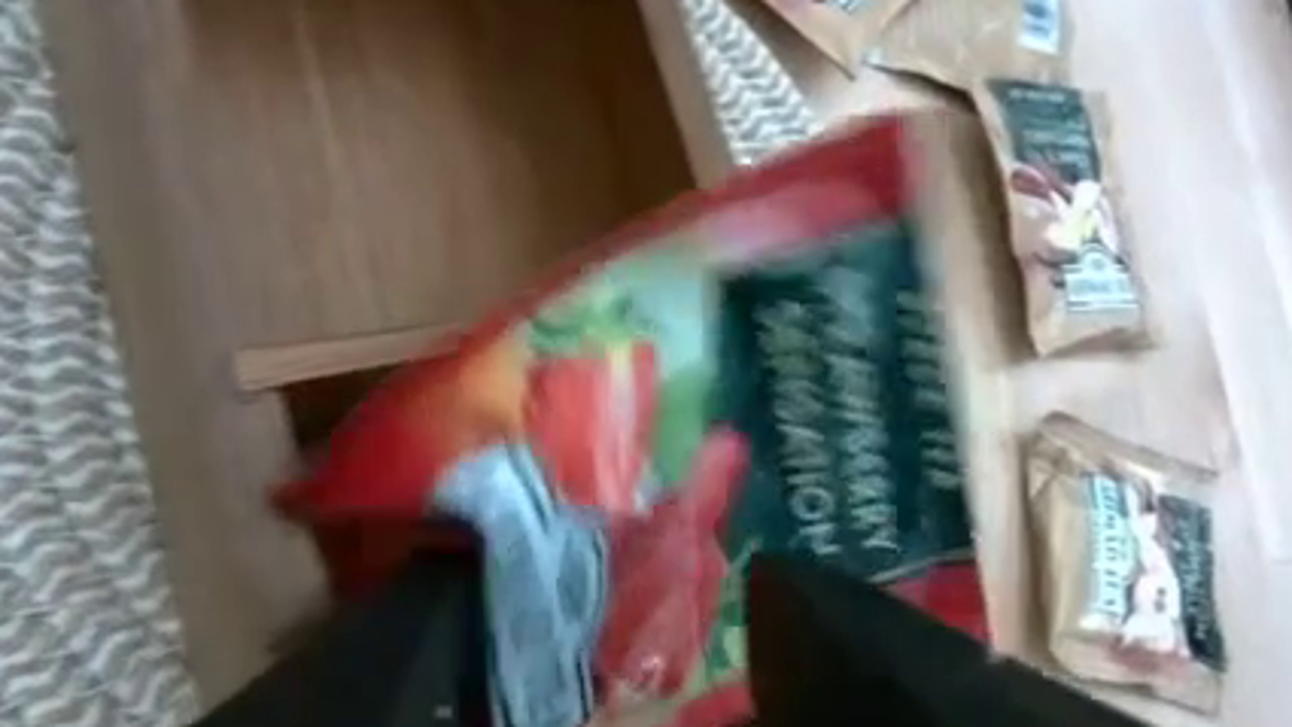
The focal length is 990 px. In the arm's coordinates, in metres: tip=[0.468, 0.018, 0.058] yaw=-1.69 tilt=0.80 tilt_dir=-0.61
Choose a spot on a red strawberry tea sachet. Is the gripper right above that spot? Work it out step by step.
Red strawberry tea sachet: pixel (685, 415)
Where the gripper would land: (608, 567)
Error right in the picture ≈ -0.001 m
Error up in the picture ≈ 0.012 m
Picture right, in the arm's axes = (cos(yaw), sin(yaw)) = (cos(-1.69), sin(-1.69)) = (-0.119, -0.993)
Picture up, in the arm's axes = (-sin(yaw), cos(yaw)) = (0.993, -0.119)
Move = error right · picture right + error up · picture up = -0.001 · (-0.119, -0.993) + 0.012 · (0.993, -0.119) = (0.012, 0.000) m
New position = tip + move = (0.468, 0.018) + (0.012, 0.000) = (0.480, 0.018) m
Distance to move = √(0.012² + 0.000²) = 0.012 m
Lined up (within 0.02 m)? 0.012 < 0.02, so yes
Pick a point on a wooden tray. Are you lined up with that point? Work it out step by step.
Wooden tray: pixel (375, 71)
Where the gripper would land: (608, 567)
Error right in the picture ≈ -0.018 m
Error up in the picture ≈ 0.088 m
Picture right, in the arm's axes = (cos(yaw), sin(yaw)) = (cos(-1.69), sin(-1.69)) = (-0.119, -0.993)
Picture up, in the arm's axes = (-sin(yaw), cos(yaw)) = (0.993, -0.119)
Move = error right · picture right + error up · picture up = -0.018 · (-0.119, -0.993) + 0.088 · (0.993, -0.119) = (0.090, 0.007) m
New position = tip + move = (0.468, 0.018) + (0.090, 0.007) = (0.558, 0.025) m
Distance to move = √(0.090² + 0.007²) = 0.090 m
Lined up (within 0.02 m)? 0.090 ≥ 0.02, so no
